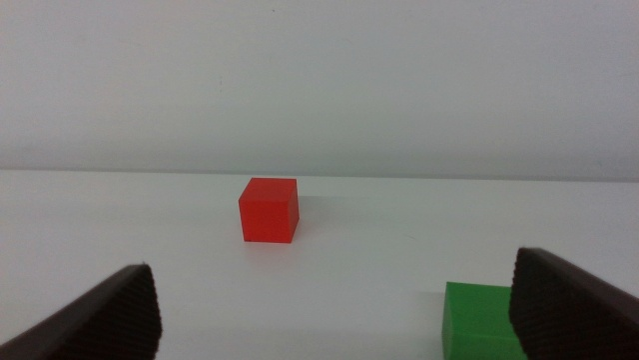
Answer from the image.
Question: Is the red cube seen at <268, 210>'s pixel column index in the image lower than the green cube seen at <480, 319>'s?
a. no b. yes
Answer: b.

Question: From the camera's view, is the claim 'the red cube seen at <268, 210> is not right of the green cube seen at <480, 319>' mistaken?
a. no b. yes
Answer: a.

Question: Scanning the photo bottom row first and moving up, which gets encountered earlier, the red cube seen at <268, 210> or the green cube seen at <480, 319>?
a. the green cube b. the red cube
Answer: a.

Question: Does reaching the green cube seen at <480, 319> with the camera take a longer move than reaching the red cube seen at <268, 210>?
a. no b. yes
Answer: a.

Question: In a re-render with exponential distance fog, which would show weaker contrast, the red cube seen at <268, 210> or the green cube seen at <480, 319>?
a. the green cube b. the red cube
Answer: b.

